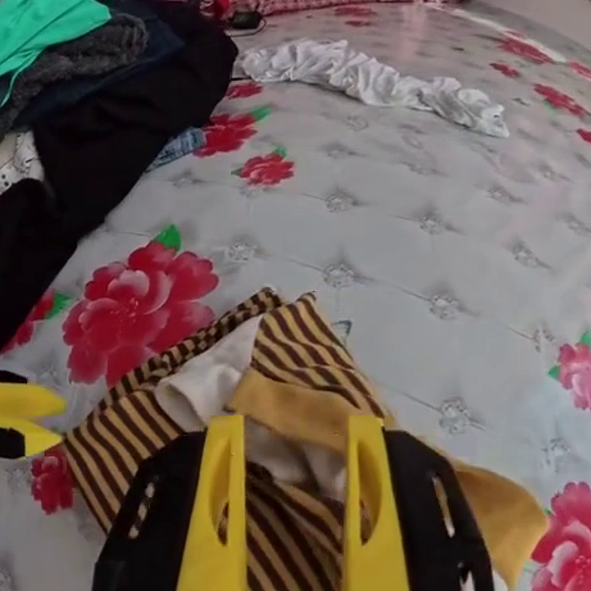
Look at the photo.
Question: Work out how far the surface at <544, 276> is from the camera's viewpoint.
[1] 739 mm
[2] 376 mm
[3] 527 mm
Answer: 2

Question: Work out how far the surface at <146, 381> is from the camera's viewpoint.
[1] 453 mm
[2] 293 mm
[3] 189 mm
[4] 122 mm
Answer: 2

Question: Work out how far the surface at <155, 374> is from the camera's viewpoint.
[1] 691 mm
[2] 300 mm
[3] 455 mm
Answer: 2

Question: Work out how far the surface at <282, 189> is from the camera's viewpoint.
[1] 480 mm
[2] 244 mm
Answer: 1

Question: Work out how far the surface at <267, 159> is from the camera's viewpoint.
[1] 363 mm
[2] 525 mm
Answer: 2

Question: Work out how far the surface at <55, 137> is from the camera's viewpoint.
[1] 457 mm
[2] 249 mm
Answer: 1

